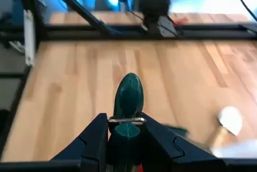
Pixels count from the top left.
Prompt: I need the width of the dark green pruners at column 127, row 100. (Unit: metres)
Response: 0.015 m.

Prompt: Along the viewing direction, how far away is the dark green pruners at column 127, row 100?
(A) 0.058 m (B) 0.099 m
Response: B

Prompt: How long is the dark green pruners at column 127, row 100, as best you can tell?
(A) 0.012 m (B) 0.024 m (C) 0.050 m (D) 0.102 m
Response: B

